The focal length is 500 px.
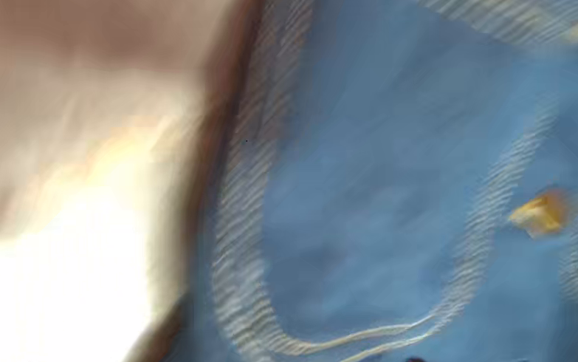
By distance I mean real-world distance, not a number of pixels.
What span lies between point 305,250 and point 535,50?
3.65 inches

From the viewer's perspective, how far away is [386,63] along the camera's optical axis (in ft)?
0.473

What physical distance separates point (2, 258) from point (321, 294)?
9.2 centimetres

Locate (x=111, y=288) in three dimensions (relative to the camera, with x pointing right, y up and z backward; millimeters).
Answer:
(-48, -26, -133)

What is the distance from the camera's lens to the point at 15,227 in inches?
4.47

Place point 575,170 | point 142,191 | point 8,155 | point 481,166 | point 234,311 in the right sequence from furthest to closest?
point 575,170 → point 481,166 → point 234,311 → point 142,191 → point 8,155

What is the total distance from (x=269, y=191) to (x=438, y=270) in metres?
0.069

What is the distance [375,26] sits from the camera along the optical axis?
0.459ft

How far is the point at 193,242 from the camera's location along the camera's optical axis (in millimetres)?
143

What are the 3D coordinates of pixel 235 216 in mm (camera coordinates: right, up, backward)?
(-16, -9, -142)

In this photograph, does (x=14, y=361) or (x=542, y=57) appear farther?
(x=542, y=57)

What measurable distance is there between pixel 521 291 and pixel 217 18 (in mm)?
161

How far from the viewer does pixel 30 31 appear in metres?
0.101

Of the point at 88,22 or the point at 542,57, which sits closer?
the point at 88,22

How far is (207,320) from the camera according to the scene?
149mm

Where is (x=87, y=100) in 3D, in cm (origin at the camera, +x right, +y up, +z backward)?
(-4.9, 1.8, -11.3)

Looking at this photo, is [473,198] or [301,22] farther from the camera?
[473,198]

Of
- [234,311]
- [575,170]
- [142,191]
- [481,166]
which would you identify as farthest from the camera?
[575,170]

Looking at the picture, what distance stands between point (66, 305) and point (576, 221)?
19.4 centimetres

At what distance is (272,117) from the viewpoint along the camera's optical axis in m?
0.138

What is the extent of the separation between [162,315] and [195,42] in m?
0.073

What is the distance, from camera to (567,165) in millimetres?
202

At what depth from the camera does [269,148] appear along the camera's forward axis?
14.0cm
